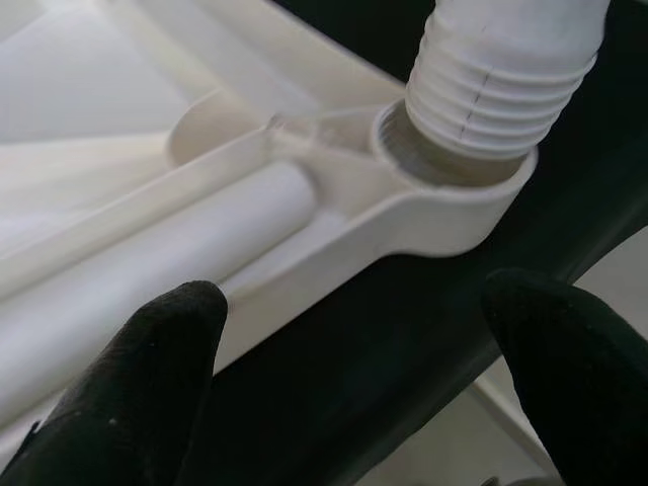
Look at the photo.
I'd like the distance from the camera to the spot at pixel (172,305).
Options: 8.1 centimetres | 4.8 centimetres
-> 8.1 centimetres
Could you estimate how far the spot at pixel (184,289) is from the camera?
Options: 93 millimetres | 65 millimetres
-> 93 millimetres
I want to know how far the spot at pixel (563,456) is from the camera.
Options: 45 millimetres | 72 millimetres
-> 72 millimetres
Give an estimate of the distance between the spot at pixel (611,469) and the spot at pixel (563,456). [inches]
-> 0.3 inches
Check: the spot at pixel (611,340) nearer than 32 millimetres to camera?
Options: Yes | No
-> No
